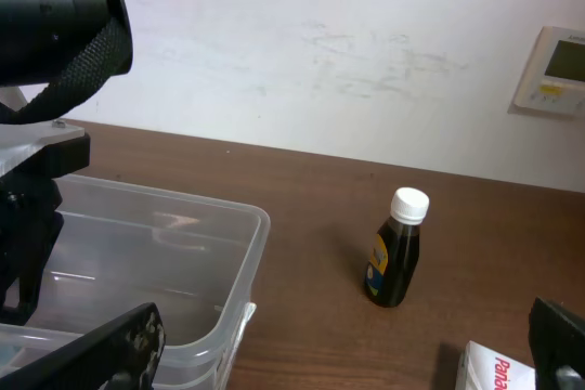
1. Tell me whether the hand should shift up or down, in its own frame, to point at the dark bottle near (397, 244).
down
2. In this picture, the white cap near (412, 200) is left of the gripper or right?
right
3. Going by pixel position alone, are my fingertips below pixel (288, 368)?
no
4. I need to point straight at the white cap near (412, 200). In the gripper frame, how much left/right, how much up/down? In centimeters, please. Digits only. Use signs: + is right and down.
6.5, 5.7
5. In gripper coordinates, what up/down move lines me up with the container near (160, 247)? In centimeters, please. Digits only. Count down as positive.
9.5
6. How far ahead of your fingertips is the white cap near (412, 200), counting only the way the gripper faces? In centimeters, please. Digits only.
19.4
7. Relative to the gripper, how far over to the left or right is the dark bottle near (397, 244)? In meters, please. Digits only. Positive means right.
0.055
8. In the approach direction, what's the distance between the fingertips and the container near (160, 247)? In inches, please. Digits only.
7.1
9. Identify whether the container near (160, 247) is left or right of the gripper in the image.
left
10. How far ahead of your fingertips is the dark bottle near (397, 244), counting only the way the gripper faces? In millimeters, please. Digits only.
189
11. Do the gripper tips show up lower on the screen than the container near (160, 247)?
yes
